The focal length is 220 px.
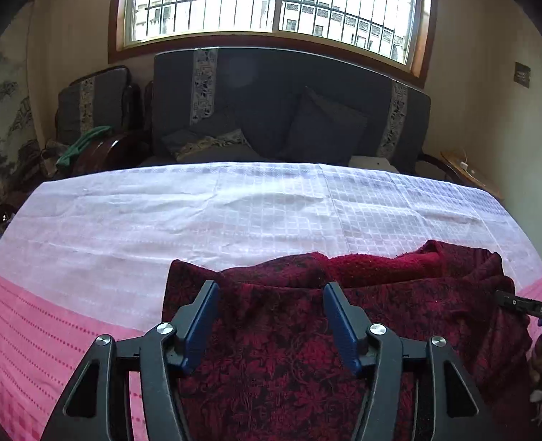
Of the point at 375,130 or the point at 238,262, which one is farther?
the point at 375,130

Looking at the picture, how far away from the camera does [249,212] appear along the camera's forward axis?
0.841ft

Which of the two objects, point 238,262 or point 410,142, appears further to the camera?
point 410,142

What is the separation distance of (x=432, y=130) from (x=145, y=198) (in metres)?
1.668

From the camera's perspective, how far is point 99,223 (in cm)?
21.5

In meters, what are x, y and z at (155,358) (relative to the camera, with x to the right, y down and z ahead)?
(-0.038, 0.045, 0.055)

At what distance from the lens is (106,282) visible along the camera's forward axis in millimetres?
162

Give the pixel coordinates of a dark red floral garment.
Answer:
[288, 361]

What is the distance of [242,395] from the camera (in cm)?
10.7

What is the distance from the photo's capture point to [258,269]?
0.598 feet

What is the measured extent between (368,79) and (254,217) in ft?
3.474

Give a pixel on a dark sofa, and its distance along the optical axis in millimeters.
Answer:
(269, 109), 941 millimeters

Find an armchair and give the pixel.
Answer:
(93, 106)

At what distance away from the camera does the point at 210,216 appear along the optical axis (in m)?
0.245

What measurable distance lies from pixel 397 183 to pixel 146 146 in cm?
107.7

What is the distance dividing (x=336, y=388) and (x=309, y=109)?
3.267 ft

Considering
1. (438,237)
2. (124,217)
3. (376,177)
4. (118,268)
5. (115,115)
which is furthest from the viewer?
(115,115)

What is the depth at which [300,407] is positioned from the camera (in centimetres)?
10.2

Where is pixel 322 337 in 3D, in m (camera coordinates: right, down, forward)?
(0.038, 0.084, 0.140)

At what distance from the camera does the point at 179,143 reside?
0.920m

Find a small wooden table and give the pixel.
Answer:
(464,163)

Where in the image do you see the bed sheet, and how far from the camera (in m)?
(197, 218), 0.241 m
